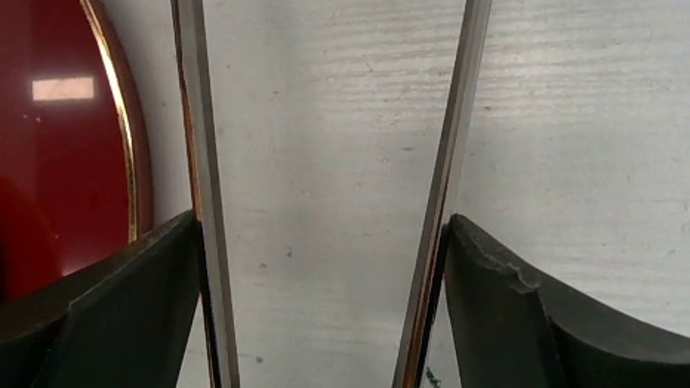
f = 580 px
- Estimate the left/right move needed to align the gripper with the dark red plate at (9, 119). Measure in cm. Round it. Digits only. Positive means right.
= -12
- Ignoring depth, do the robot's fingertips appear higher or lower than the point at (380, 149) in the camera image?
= lower
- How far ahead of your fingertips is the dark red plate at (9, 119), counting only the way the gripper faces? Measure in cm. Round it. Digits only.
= 7
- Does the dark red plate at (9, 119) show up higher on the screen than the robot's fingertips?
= yes
